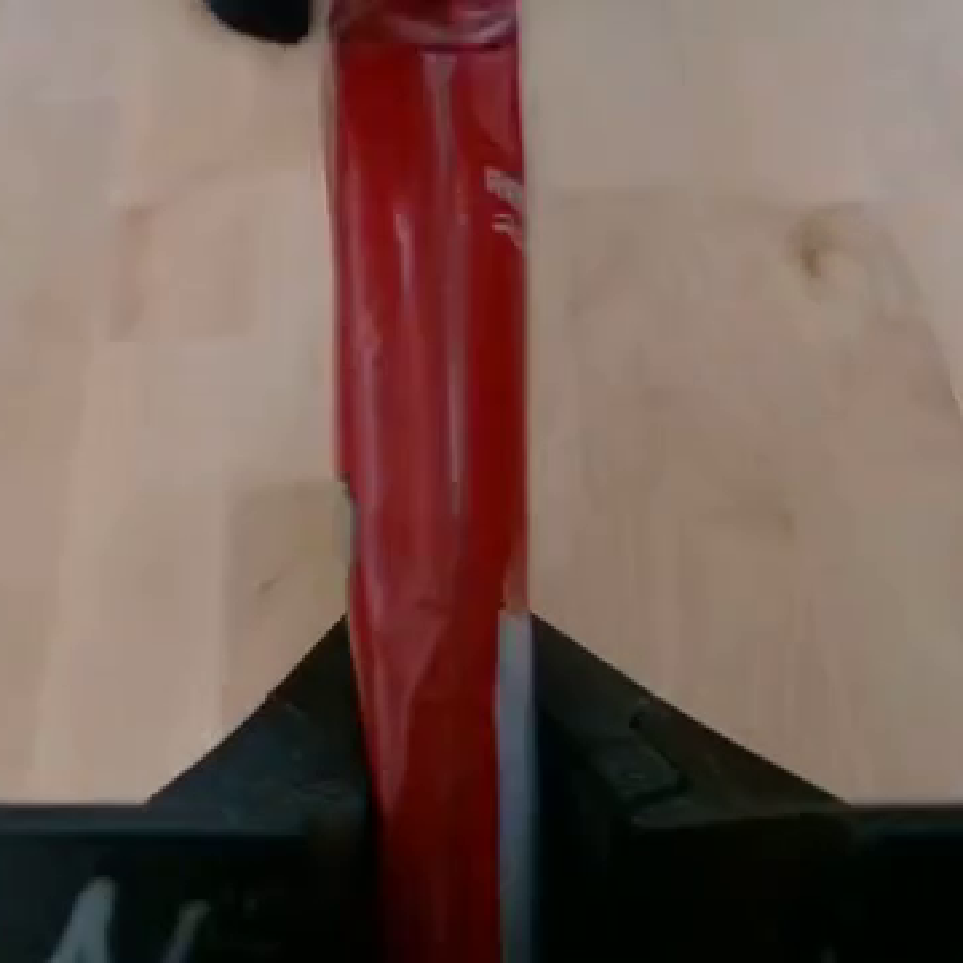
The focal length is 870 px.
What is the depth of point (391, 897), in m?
0.064
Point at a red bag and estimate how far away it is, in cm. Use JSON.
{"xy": [423, 148], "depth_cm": 7.3}
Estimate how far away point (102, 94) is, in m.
0.302
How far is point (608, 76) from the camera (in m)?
0.278
